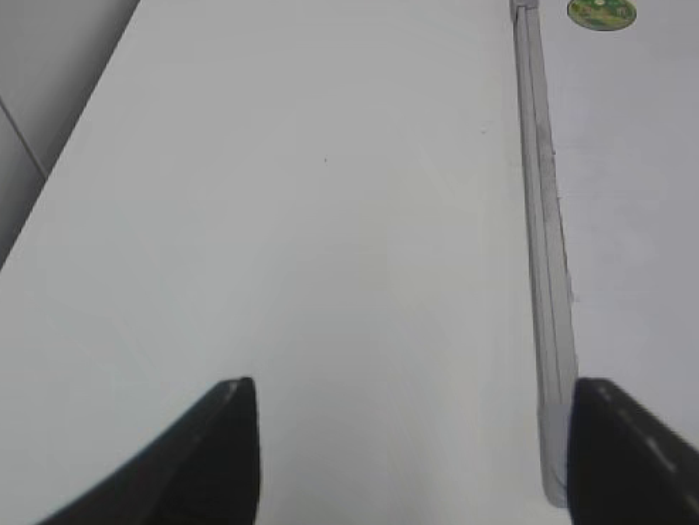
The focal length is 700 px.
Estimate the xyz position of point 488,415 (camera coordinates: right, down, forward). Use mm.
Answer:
(74, 81, 369)

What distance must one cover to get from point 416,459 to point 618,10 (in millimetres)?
425

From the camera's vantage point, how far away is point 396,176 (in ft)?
1.580

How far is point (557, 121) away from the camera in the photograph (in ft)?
1.629

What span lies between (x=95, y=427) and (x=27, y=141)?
259 mm

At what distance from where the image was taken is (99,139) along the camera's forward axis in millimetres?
531

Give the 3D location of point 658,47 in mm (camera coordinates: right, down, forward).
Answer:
(244, -170, 539)

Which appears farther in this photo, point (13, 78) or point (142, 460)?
point (13, 78)

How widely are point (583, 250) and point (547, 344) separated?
73mm

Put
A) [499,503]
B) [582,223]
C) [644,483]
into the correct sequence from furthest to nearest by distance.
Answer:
1. [582,223]
2. [499,503]
3. [644,483]

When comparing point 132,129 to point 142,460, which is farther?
point 132,129

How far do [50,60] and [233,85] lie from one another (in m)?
0.144

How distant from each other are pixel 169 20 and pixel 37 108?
14.5cm

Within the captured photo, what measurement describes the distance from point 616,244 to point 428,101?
7.26 inches

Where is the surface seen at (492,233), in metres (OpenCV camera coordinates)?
(0.092, -0.019, 0.444)

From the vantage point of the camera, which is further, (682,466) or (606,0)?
(606,0)

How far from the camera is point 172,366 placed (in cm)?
40.4

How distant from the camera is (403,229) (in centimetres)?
45.2

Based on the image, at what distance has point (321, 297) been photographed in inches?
16.75

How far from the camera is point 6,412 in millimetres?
396

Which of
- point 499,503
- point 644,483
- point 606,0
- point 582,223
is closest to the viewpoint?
point 644,483

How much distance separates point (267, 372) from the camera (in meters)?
0.397

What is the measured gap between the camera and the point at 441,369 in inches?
15.29
